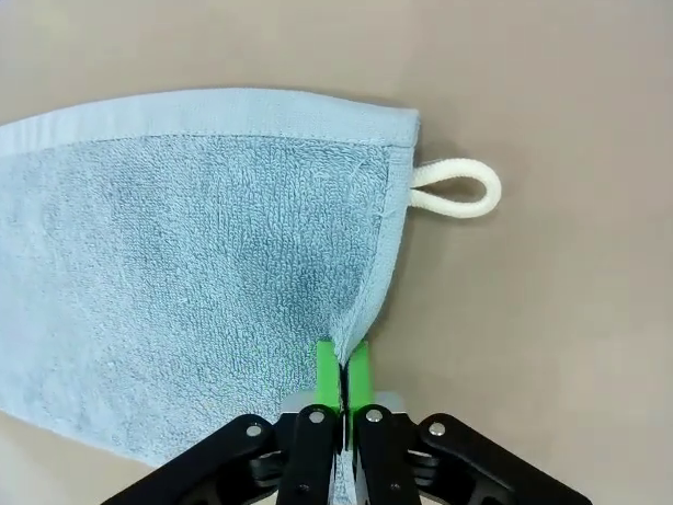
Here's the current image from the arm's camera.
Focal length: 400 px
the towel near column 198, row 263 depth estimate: 140 millimeters.
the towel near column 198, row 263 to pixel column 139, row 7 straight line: 109 millimeters.
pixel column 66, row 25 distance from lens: 130 millimeters.
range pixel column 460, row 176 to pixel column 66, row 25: 184 millimeters.
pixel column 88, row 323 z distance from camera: 156 millimeters.
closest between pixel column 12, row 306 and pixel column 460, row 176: Pixel column 460, row 176.
